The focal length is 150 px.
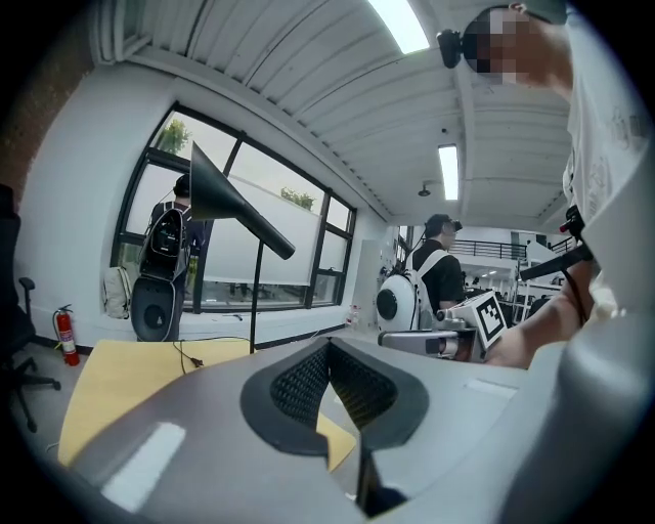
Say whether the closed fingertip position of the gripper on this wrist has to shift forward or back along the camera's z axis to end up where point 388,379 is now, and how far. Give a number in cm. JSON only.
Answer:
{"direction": "back", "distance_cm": 4.6}

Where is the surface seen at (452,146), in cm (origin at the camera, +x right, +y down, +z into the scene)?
(128.5, -115.5, 108.5)

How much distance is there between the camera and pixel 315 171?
90.15 inches

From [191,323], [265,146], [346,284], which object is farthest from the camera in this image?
[346,284]

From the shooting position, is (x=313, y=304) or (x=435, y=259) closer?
(x=435, y=259)

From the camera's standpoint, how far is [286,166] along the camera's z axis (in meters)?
2.023

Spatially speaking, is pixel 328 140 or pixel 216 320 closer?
pixel 216 320

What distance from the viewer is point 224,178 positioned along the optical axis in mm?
231

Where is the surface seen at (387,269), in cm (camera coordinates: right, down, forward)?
(129.5, 19.4, 313.2)

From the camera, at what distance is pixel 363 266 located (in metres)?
3.002

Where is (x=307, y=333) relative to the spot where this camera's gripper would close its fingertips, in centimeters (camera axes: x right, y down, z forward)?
(-29.5, 107.6, 214.7)

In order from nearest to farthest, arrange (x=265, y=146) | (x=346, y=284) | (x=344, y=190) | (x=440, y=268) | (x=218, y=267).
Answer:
(x=440, y=268)
(x=218, y=267)
(x=265, y=146)
(x=344, y=190)
(x=346, y=284)

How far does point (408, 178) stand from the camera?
7.622 feet

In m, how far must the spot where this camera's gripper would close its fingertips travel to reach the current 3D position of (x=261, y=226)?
0.274

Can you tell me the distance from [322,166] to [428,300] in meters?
2.273

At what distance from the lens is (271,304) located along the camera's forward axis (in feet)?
7.083

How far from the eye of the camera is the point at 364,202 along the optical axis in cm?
312.5

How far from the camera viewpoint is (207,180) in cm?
19.5

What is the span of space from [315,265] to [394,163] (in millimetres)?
2102

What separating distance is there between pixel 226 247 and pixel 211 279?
16.07 inches

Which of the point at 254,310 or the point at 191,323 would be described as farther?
the point at 191,323

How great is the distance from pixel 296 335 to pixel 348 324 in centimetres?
122.8

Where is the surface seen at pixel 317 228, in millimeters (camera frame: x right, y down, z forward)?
(-144, -552, 2636)

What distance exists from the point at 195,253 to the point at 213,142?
1.273 meters

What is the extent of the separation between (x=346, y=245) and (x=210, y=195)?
3142 millimetres

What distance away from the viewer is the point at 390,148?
179.2 centimetres

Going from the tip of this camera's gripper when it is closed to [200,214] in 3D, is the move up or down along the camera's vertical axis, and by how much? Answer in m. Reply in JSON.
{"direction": "up", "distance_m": 0.133}
